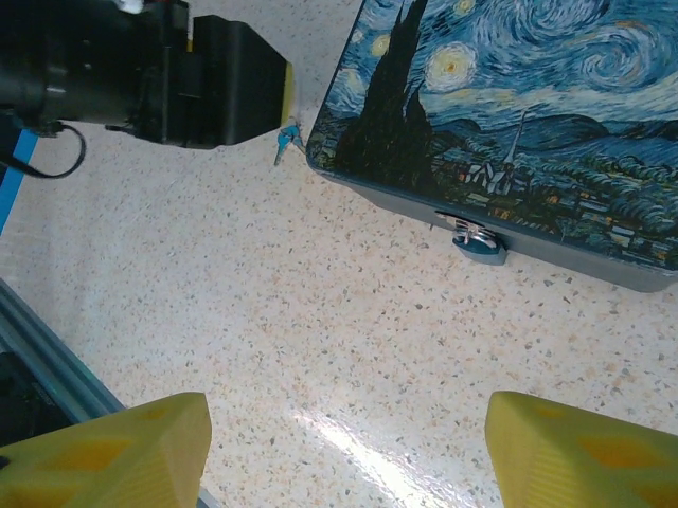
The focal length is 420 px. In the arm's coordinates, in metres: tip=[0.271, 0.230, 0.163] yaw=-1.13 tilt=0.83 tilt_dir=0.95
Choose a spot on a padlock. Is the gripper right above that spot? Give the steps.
Padlock: pixel (477, 241)
Going straight down, the gripper lands at: (480, 379)
Offset right in the picture ≈ 0.011 m
Offset up in the picture ≈ 0.068 m
Picture right, in the arm's axes = (cos(yaw), sin(yaw)) = (cos(-1.13), sin(-1.13)) = (0.427, -0.904)
Picture up, in the arm's axes = (-sin(yaw), cos(yaw)) = (0.904, 0.427)
Move = offset right × picture right + offset up × picture up = 0.011 × (0.427, -0.904) + 0.068 × (0.904, 0.427) = (0.066, 0.019) m
New position = tip + move = (0.271, 0.230) + (0.066, 0.019) = (0.337, 0.249) m
Distance to move = √(0.066² + 0.019²) = 0.069 m
Lined up (within 0.02 m)? 0.069 ≥ 0.02, so no
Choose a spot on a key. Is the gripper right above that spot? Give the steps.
Key: pixel (287, 139)
Going straight down, the gripper lands at: (480, 379)
Offset right in the picture ≈ -0.128 m
Offset up in the picture ≈ 0.177 m
Picture right, in the arm's axes = (cos(yaw), sin(yaw)) = (cos(-1.13), sin(-1.13)) = (0.427, -0.904)
Picture up, in the arm's axes = (-sin(yaw), cos(yaw)) = (0.904, 0.427)
Move = offset right × picture right + offset up × picture up = -0.128 × (0.427, -0.904) + 0.177 × (0.904, 0.427) = (0.105, 0.191) m
New position = tip + move = (0.271, 0.230) + (0.105, 0.191) = (0.376, 0.421) m
Distance to move = √(0.105² + 0.191²) = 0.218 m
Lined up (within 0.02 m)? 0.218 ≥ 0.02, so no
